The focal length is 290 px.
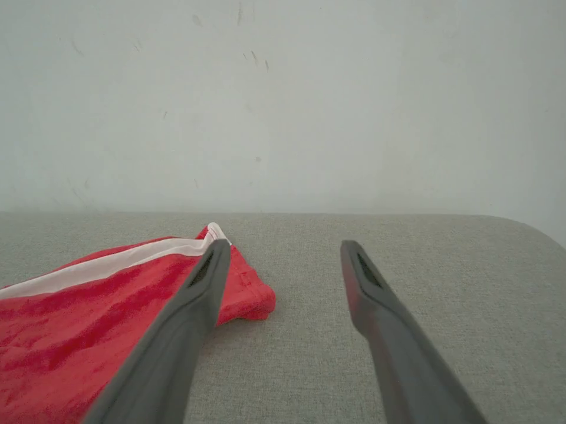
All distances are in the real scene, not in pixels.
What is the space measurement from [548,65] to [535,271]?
0.303 metres

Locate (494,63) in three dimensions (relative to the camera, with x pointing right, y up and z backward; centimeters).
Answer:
(29.5, 20.7, -39.1)

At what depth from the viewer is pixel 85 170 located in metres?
0.549

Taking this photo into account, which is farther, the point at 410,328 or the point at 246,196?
the point at 246,196

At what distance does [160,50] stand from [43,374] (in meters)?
0.420

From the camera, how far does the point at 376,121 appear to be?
45.1 centimetres

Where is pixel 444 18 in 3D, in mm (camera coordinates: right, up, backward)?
(212, 256, -371)

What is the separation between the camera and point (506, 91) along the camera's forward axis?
1.337ft

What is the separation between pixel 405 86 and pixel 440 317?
0.328m

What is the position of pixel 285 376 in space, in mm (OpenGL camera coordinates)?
(2, -120, -210)

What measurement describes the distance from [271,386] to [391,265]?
171 millimetres

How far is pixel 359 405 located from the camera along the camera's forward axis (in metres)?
0.190

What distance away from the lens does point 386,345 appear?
0.067 meters

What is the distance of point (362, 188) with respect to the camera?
51.6 centimetres

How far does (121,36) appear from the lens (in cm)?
42.0

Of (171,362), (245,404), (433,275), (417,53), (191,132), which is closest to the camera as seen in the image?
(171,362)

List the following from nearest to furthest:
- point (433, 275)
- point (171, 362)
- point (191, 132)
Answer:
1. point (171, 362)
2. point (433, 275)
3. point (191, 132)

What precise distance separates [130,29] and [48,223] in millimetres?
306

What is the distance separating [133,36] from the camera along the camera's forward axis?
16.51 inches

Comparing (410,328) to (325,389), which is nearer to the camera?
(410,328)

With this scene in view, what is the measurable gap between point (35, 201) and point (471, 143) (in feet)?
2.757

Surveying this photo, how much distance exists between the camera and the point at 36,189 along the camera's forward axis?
1.923 ft

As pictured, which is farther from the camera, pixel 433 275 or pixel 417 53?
pixel 417 53
